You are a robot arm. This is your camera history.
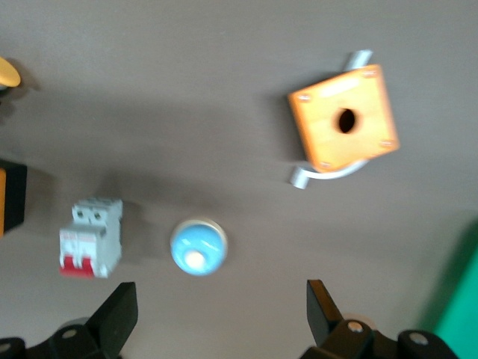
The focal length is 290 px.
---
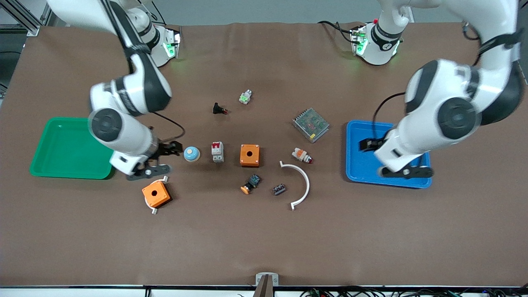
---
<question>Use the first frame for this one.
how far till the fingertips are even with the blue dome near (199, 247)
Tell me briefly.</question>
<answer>Roughly 5.6 inches.</answer>
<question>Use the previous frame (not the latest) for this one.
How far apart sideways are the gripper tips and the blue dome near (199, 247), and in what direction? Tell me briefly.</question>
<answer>About 1.3 inches left, I think.</answer>
